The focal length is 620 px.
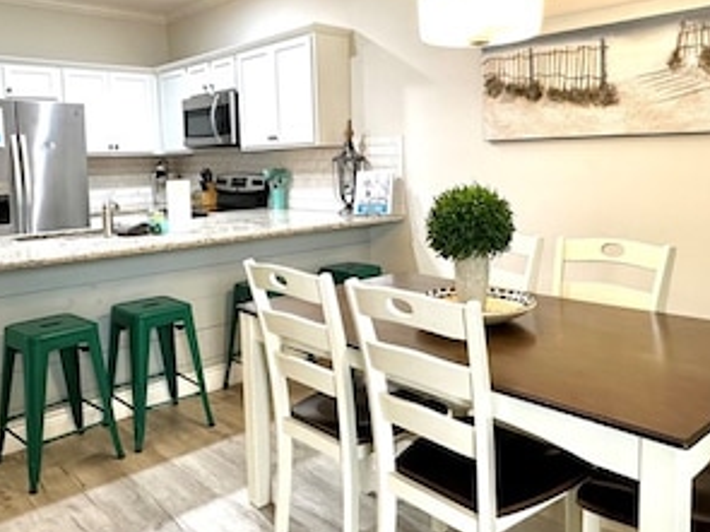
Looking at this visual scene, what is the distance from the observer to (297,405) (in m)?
2.17

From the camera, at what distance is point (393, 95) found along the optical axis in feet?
13.2

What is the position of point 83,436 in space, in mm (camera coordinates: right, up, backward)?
(-1299, -796, -2975)

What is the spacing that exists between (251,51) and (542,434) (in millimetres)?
3841

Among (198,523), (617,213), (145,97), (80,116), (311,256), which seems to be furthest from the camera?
(145,97)

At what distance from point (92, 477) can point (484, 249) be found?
1.91 m

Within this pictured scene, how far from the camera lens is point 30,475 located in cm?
253

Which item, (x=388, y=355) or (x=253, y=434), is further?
(x=253, y=434)

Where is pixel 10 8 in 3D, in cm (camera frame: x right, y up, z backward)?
(-292, 219, -500)

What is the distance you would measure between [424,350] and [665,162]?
6.11 feet

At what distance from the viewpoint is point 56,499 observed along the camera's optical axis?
97.3 inches

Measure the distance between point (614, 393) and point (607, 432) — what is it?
0.42 ft

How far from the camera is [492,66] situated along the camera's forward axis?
3.45 metres

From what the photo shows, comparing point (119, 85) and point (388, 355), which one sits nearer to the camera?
point (388, 355)

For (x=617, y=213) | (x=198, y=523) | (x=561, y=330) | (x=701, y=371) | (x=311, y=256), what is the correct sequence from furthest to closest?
(x=311, y=256) → (x=617, y=213) → (x=198, y=523) → (x=561, y=330) → (x=701, y=371)

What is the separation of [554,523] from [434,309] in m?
1.30

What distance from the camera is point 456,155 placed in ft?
12.3

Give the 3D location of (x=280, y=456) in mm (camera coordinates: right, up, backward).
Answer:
(-258, -627, -2138)

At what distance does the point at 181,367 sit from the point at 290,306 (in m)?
1.55

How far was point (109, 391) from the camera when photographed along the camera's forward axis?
109 inches

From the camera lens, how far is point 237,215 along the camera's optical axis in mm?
4360

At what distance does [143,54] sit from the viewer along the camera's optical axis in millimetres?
5882

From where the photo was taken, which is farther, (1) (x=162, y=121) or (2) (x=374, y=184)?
(1) (x=162, y=121)
